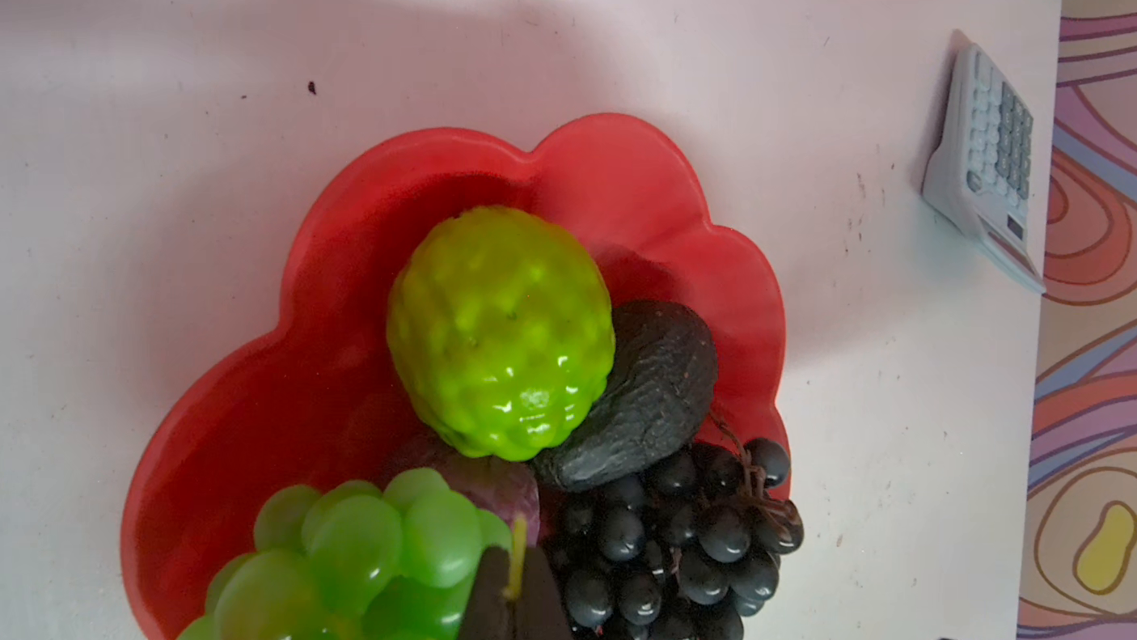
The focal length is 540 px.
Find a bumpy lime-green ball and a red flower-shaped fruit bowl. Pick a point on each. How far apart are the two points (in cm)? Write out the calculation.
Bumpy lime-green ball: pixel (500, 304), depth ≈ 15.3 cm
Red flower-shaped fruit bowl: pixel (215, 455), depth ≈ 14.6 cm
Gap in the image plane ≈ 8.5 cm
Depth gap = 15.3 − 14.6 = 0.7 cm
Distance = √(gap in the image plane² + depth gap²) = √(8.5² + 0.7²) = 8.5 cm
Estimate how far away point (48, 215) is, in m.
0.15
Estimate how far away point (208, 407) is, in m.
0.14
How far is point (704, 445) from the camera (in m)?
0.23
